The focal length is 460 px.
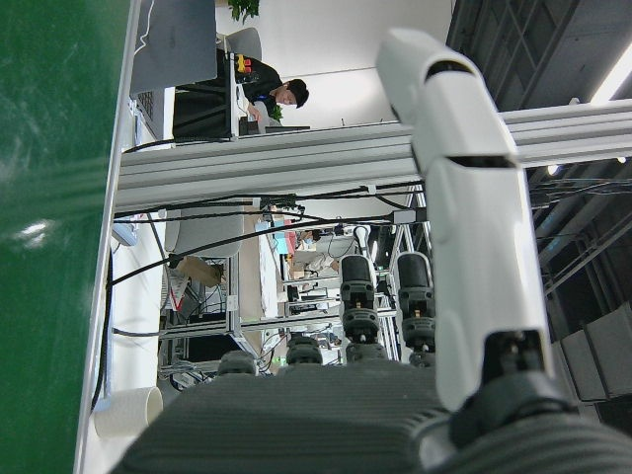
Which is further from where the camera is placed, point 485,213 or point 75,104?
point 75,104

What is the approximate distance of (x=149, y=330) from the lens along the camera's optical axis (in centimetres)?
109.9

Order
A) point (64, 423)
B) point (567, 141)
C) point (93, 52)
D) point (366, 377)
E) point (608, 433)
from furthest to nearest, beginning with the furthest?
point (567, 141)
point (93, 52)
point (64, 423)
point (366, 377)
point (608, 433)

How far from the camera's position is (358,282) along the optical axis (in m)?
0.23

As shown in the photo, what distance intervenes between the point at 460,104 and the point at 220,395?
0.239 ft

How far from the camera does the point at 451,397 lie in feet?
0.25

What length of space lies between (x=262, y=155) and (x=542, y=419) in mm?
468

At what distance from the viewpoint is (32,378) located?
0.22 metres

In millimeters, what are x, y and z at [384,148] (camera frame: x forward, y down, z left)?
(500, -100, -73)

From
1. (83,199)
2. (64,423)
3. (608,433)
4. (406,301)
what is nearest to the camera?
(608,433)

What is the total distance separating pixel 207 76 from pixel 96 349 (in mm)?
938

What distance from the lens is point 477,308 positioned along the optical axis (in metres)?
0.07

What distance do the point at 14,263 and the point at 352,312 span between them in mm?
164

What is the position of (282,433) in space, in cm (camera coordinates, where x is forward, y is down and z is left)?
(7.7, 3.2, 0.6)

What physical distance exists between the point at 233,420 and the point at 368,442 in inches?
0.95

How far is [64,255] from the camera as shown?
0.27m

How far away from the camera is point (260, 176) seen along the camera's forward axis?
1.639 ft

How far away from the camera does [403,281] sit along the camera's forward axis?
8.87 inches

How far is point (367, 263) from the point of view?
0.786ft

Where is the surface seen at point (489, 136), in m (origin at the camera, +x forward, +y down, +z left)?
(0.083, -0.019, -0.031)

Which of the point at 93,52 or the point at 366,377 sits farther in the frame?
the point at 93,52

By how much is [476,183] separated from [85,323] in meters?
0.27

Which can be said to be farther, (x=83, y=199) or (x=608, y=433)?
(x=83, y=199)
